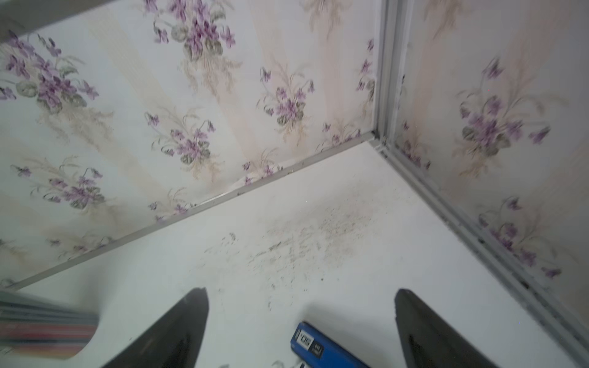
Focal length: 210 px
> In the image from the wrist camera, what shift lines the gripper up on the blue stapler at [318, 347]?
Aiming the tool tip at the blue stapler at [318, 347] without moving forward requires 1 inch right and 8 inches down.
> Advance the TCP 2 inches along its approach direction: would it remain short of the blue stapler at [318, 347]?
Yes
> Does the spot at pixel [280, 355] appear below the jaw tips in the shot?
Yes.
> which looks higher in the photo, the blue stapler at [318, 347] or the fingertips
In the photo, the fingertips appear higher than the blue stapler at [318, 347].
